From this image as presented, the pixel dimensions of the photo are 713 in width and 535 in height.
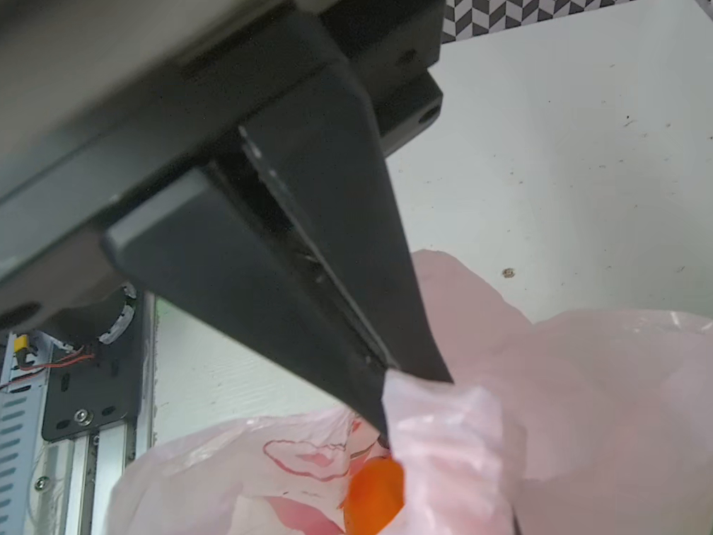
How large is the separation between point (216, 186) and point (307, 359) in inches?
1.29

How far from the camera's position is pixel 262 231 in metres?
0.082

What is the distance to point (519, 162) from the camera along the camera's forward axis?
493 mm

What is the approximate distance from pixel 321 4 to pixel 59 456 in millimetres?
457

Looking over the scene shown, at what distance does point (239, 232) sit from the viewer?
0.080 meters

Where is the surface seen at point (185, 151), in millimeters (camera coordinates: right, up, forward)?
(-24, 16, 75)

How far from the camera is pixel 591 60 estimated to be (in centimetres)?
55.2

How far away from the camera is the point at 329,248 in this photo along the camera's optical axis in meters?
0.084

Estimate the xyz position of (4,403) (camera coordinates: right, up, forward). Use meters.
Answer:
(-0.287, -0.106, 0.472)

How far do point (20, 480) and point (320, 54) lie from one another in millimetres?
475

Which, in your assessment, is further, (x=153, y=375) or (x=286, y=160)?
(x=153, y=375)

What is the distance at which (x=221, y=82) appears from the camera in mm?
76

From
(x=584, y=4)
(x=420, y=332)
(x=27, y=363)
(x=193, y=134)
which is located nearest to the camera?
(x=193, y=134)

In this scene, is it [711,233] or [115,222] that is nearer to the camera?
[115,222]

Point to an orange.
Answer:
(373, 501)

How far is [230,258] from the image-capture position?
8.1cm

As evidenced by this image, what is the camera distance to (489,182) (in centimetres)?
48.8

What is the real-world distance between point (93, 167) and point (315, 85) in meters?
0.034
